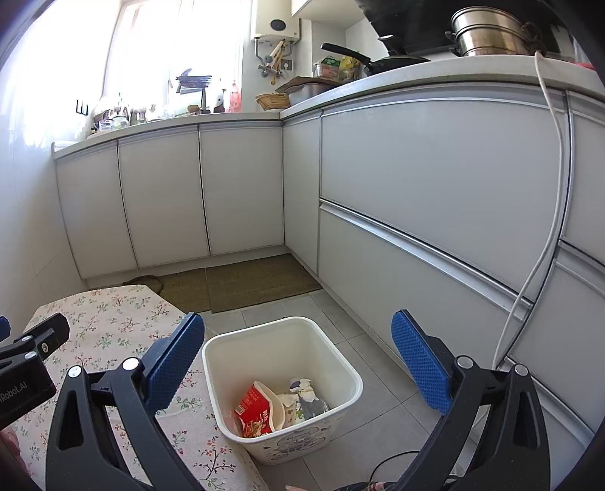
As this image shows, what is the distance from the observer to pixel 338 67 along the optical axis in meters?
1.097

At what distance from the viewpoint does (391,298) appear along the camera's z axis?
1.807 ft

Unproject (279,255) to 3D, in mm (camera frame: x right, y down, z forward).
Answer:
(-103, 29, 1312)

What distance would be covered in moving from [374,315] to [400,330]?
57.6cm

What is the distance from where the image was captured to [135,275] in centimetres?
101.3

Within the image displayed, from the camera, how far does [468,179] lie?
305 mm

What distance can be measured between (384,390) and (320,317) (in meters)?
0.381

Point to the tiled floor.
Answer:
(378, 415)

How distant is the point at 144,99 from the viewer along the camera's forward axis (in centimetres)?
110.2

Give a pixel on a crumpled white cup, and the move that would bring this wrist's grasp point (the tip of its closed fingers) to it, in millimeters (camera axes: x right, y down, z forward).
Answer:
(289, 408), offset (-19, 295, 279)

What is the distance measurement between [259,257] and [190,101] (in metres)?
1.048

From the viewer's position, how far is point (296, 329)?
453 mm

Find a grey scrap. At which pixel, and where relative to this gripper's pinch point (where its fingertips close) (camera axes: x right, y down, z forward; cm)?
(312, 402), offset (2.8, 28.1, 28.2)

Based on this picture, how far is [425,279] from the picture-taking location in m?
0.435

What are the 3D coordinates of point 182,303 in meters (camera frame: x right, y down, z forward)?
(-0.495, 0.230, 0.897)

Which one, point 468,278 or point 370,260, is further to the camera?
point 370,260

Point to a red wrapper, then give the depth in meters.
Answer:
(255, 409), 0.395 meters

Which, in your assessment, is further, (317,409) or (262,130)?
(262,130)

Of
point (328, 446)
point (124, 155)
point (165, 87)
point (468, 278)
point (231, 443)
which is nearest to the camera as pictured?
point (231, 443)

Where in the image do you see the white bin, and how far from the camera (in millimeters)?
(340,362), 351 millimeters

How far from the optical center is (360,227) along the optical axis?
24.73 inches

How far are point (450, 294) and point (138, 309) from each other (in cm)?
68.4
